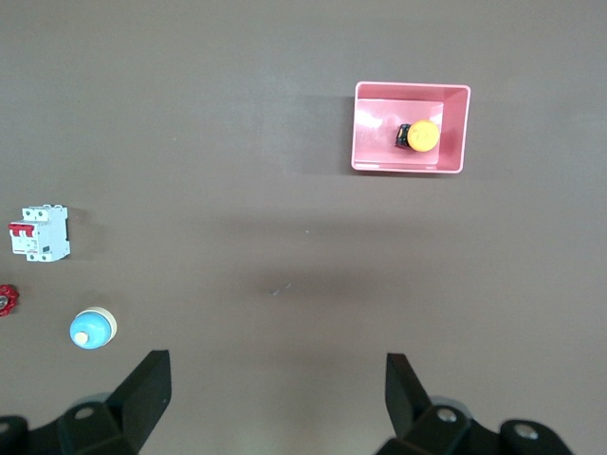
distance from the point at (x=486, y=336) to the point at (x=76, y=147)? I need it in m. Return JSON.
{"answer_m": 0.701}
In three-dimensional space, how far apart are the point at (x=414, y=19) and the point at (x=126, y=101)? I need it in m. Return JSON.
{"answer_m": 0.425}
How far into the scene is the point at (x=76, y=147), counting from the camera? I need it in m. Return JSON.
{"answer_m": 0.538}
Depth estimate for the point at (x=126, y=101), please. I need it in m. Return JSON.
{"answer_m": 0.526}
Depth estimate for the point at (x=419, y=236), please. I need it in m. Return JSON.
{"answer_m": 0.563}
Judging from the image, how far is the point at (x=419, y=236) from the point at (x=258, y=225)? I need it in m. Return JSON.
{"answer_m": 0.247}
